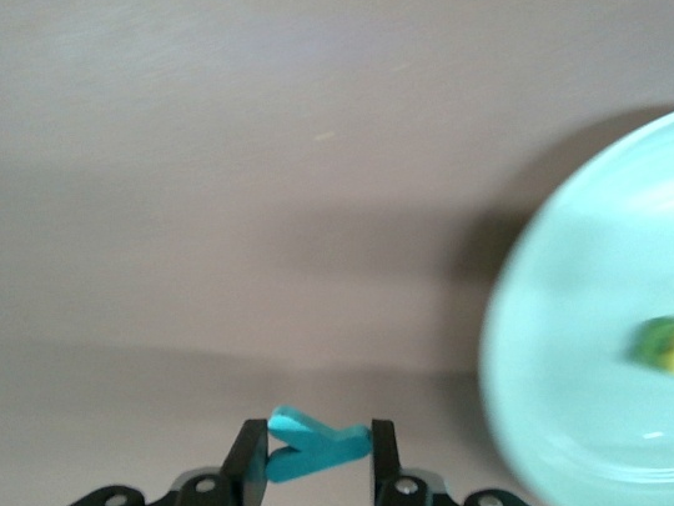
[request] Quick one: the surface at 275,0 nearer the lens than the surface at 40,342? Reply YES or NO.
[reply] YES
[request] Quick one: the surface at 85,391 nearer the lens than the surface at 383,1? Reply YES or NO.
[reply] NO
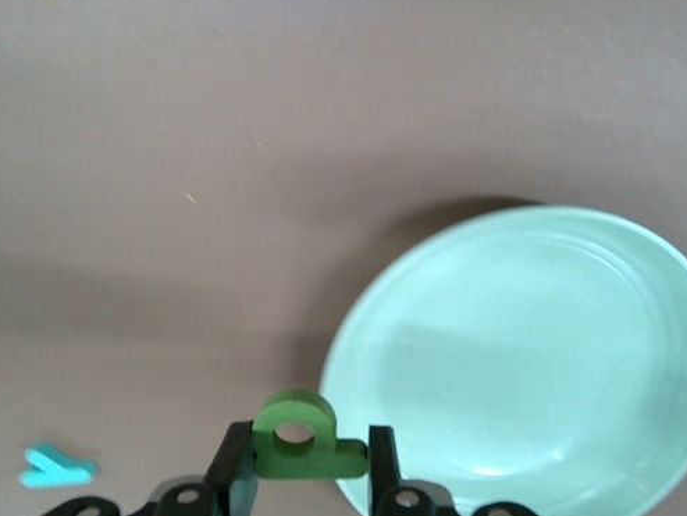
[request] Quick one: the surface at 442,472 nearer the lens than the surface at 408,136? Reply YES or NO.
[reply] NO
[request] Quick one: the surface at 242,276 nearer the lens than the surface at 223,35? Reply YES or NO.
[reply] NO
